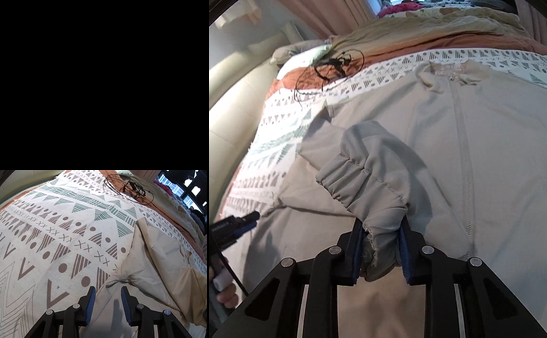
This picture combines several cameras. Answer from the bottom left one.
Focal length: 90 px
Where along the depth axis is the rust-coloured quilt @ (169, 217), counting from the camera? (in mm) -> 572 mm from the camera.
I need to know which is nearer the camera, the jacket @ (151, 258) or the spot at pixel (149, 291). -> The spot at pixel (149, 291) sits closer.
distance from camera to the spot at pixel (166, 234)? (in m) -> I'd estimate 0.412 m.
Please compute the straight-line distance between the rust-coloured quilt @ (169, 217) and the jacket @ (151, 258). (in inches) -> ~24.7 in
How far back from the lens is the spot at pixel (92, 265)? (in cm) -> It's roughly 16.5 cm from the lens.
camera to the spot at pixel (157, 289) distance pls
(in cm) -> About 17.2 cm from the camera.
